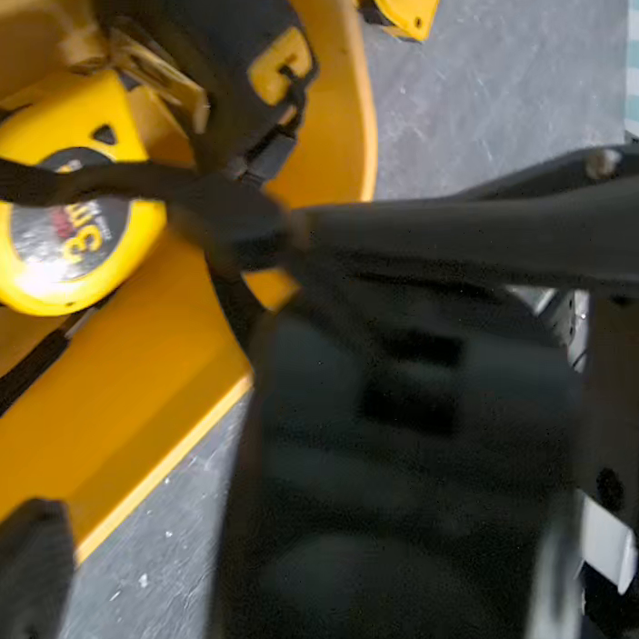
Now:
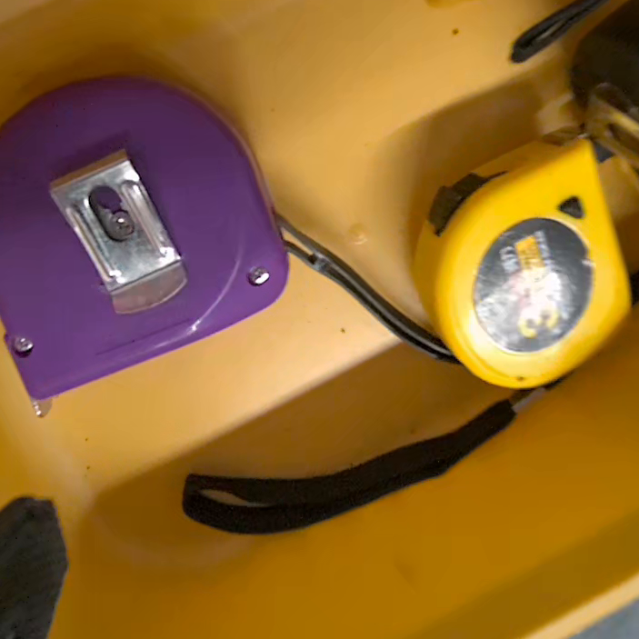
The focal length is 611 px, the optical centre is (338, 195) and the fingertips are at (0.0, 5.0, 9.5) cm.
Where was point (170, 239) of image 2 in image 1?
out of view
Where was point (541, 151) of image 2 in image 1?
[67, 82]
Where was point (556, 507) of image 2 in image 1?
[115, 409]
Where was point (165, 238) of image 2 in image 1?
out of view
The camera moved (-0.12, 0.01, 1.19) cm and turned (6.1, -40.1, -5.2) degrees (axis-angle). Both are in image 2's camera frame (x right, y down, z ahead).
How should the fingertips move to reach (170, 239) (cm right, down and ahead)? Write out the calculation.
Match in image 1: out of view, so can't triangulate
Depth by eye ≈ 14.5 cm
Right of the camera = (x - centre x) · depth / focal length = (170 - 338) · 14.5 / 611 = -4.0 cm
Down from the camera = (y - centre y) · depth / focal length = (239 - 195) · 14.5 / 611 = 1.0 cm
Offset = (right, down, depth) - fingertips = (-4.0, 1.0, 14.5) - (0.0, 5.0, 9.5) = (-4.0, -4.0, 5.0) cm
Is that point where the fingertips would close? no
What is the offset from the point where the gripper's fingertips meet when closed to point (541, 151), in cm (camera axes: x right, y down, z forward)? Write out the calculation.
Match in image 1: (67, 82)
Lens distortion: small, but non-square pixels can throw off triangulation
Depth by eye ≈ 17.0 cm
Right of the camera = (x - centre x) · depth / focal length = (541 - 338) · 17.0 / 611 = 5.6 cm
Down from the camera = (y - centre y) · depth / focal length = (151 - 195) · 17.0 / 611 = -1.2 cm
Offset = (right, down, depth) - fingertips = (5.6, -1.2, 17.0) - (0.0, 5.0, 9.5) = (5.6, -6.2, 7.5) cm
Is that point where the fingertips would close? no
